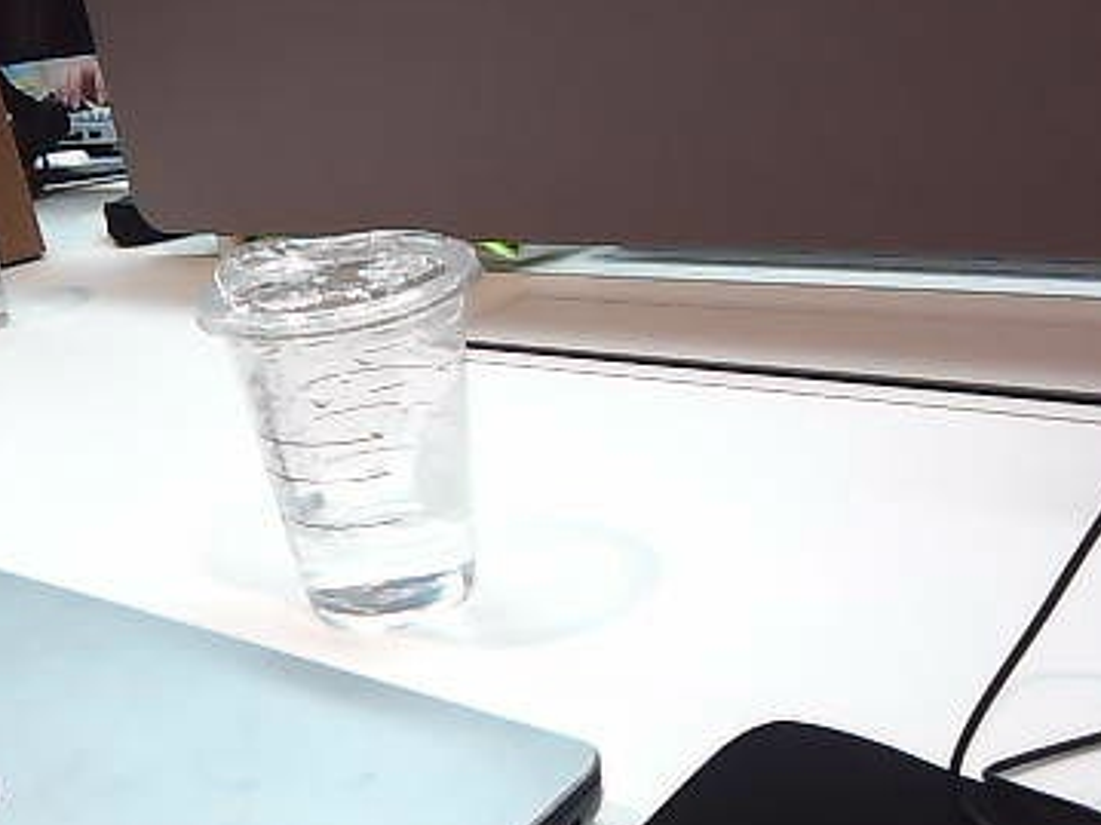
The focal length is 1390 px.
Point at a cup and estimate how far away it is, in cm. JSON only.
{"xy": [341, 326], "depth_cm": 43.4}
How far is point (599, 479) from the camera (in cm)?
58.3
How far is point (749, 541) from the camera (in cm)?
51.2
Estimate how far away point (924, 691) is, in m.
0.409
